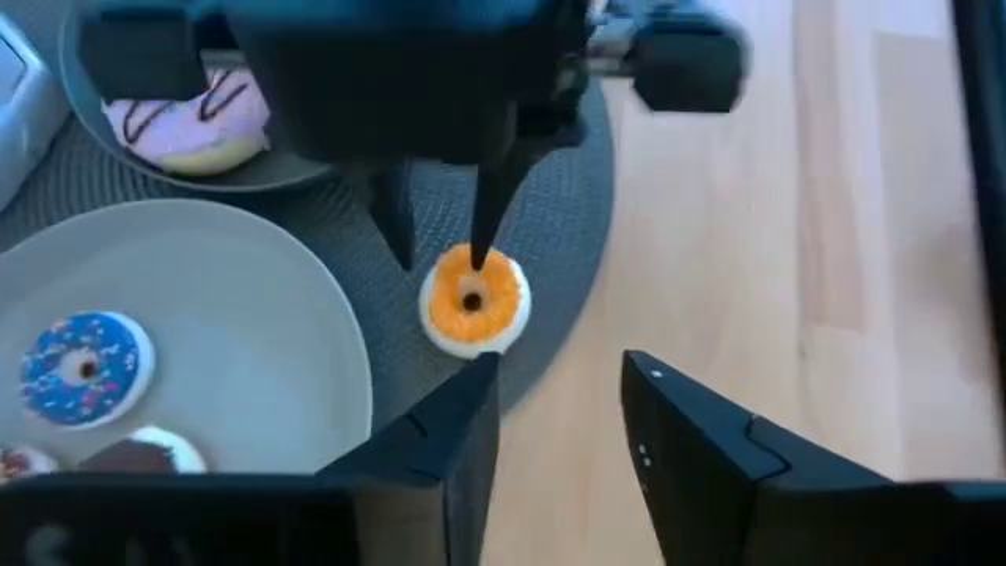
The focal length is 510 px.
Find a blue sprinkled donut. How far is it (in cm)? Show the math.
Pixel: (88, 360)
Edges: (87, 313), (87, 428)
Span in the image = 428 - 313 = 115 px
Real span ≈ 4.9 cm
Depth = focal length · real span / span in the image = 510 · 4.9 / 115 = 21.7 cm
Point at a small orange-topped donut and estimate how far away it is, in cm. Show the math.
Pixel: (473, 301)
Edges: (420, 301), (530, 301)
Span in the image = 530 - 420 = 110 px
Real span ≈ 5.0 cm
Depth = focal length · real span / span in the image = 510 · 5.0 / 110 = 23.2 cm
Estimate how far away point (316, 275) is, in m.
0.228
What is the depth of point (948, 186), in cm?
26.4
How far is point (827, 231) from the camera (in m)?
0.256
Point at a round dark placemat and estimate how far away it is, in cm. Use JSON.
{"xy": [554, 233], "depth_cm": 25.3}
